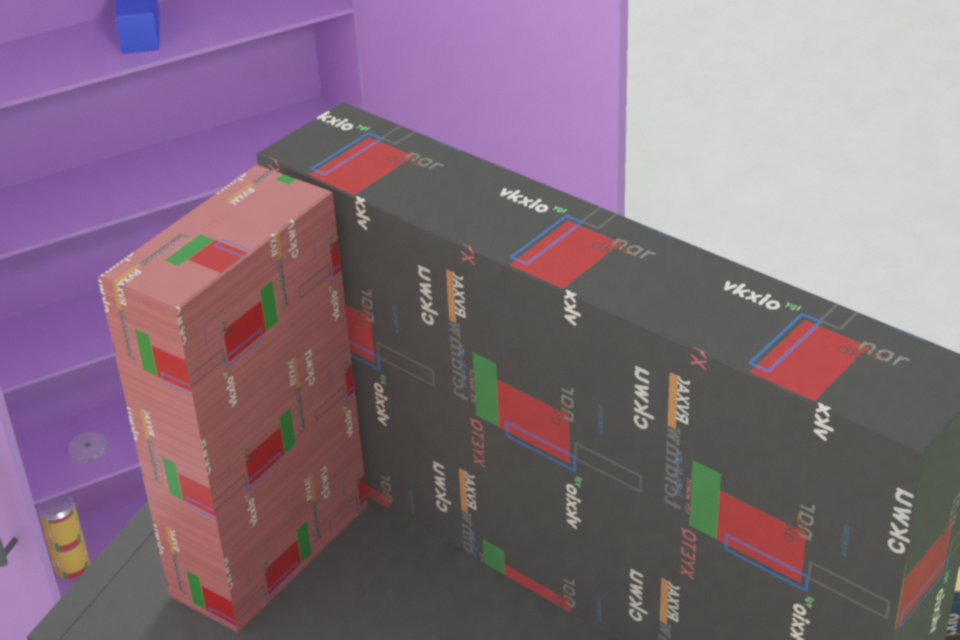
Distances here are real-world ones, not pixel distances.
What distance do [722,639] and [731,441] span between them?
4.01 inches

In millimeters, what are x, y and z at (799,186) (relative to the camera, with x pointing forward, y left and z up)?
(3222, -629, 263)

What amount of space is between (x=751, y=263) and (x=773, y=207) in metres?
0.194

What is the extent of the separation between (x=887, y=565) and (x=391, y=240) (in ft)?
0.745

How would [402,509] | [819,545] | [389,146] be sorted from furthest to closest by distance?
[402,509]
[389,146]
[819,545]

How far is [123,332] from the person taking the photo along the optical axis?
61.8 cm

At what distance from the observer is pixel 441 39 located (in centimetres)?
201.6

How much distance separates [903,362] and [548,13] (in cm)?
135.3

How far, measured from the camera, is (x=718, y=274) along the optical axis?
0.598m

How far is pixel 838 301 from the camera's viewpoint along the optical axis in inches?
115.09

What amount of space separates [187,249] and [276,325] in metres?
0.049

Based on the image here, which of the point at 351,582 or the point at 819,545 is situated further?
the point at 351,582

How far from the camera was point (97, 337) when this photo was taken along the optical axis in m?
2.248

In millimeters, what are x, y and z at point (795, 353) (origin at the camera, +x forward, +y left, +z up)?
(560, -108, -11)

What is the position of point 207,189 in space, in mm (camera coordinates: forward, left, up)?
(2158, 359, 172)

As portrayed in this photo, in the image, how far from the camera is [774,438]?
1.838 feet

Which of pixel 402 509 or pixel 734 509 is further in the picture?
pixel 402 509

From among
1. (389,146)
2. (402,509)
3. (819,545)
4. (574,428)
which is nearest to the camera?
(819,545)

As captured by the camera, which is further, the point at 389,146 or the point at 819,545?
the point at 389,146

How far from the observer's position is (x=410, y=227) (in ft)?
2.082

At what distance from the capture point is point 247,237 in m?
0.624

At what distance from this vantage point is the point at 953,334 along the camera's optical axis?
2.836 metres

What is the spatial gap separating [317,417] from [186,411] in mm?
82
